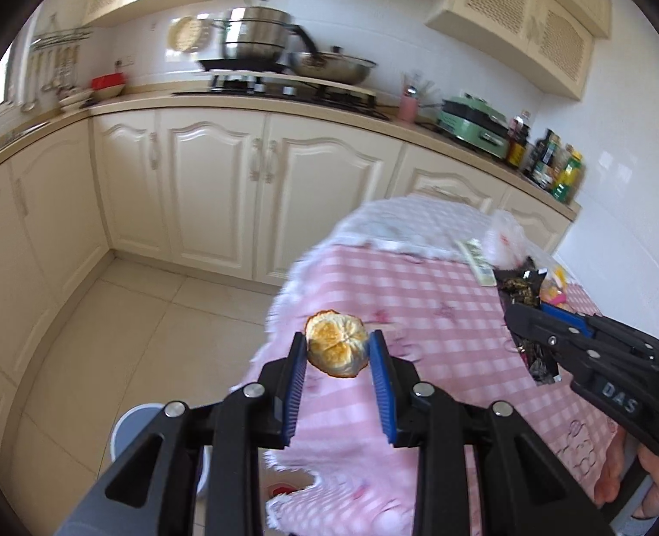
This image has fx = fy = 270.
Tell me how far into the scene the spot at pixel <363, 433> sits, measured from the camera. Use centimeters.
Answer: 14.3
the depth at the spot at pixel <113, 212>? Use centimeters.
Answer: 89.4
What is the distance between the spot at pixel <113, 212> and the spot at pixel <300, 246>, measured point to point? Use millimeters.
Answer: 901
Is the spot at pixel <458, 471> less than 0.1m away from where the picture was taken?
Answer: yep
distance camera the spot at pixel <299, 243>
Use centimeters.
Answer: 95.4
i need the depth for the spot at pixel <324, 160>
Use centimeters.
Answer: 75.7
